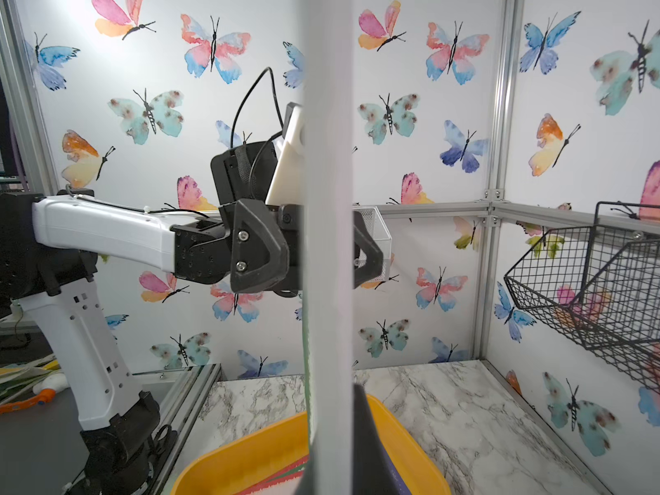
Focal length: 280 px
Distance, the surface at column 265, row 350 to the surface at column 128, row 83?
0.672 m
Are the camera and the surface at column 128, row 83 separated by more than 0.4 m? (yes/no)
yes
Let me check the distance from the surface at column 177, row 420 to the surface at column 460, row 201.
0.809 m
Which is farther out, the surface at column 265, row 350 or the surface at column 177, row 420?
the surface at column 265, row 350
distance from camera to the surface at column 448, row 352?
0.800 m
